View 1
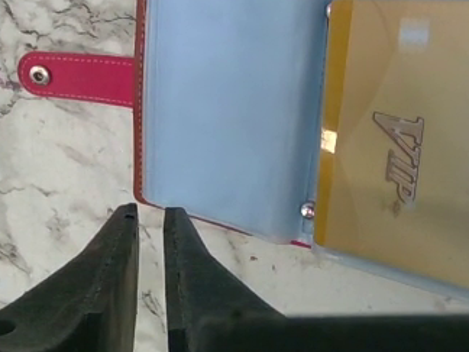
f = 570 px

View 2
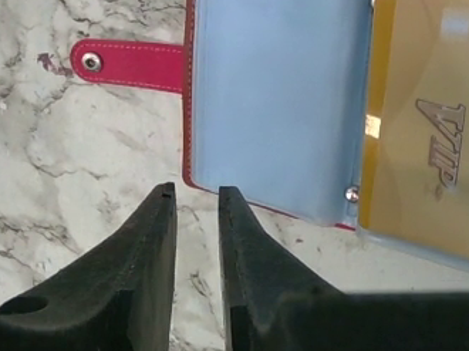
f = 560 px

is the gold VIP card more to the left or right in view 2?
right

